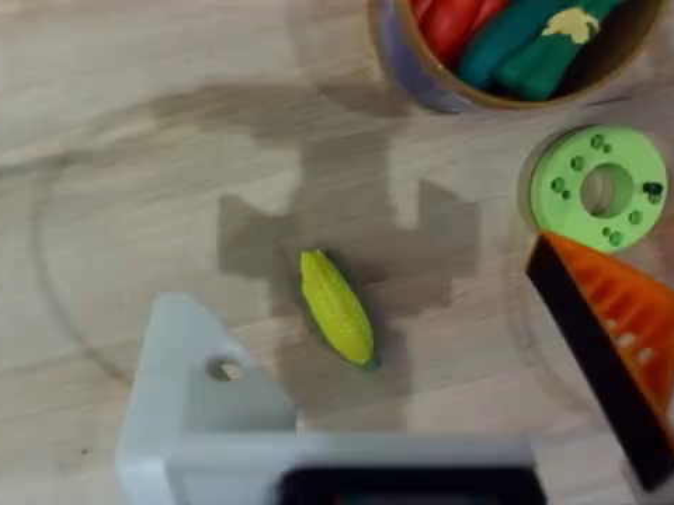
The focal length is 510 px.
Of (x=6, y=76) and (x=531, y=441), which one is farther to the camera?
(x=531, y=441)

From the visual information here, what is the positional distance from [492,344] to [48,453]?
1.079 ft

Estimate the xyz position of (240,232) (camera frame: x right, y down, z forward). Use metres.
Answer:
(-0.070, -0.015, 0.364)

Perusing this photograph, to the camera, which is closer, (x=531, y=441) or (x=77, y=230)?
(x=77, y=230)

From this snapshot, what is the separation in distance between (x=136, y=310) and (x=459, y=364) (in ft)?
0.778

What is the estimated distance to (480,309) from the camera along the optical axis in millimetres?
386

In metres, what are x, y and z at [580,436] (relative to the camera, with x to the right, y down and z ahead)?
(0.179, 0.136, 0.394)

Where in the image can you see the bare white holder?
[195,400]

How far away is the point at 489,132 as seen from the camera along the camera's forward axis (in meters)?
0.388

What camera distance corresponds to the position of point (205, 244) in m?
0.361

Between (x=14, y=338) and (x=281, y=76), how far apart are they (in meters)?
0.267

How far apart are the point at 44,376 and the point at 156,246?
12.2 cm

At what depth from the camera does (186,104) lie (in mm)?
360

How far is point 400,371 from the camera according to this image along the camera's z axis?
37.7 cm

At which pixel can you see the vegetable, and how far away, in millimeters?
(339, 305), 347 millimeters

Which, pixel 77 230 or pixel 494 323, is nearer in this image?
pixel 77 230

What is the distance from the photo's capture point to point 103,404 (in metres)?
0.350

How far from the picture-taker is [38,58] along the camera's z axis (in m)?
0.346

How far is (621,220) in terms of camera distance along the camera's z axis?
1.241ft
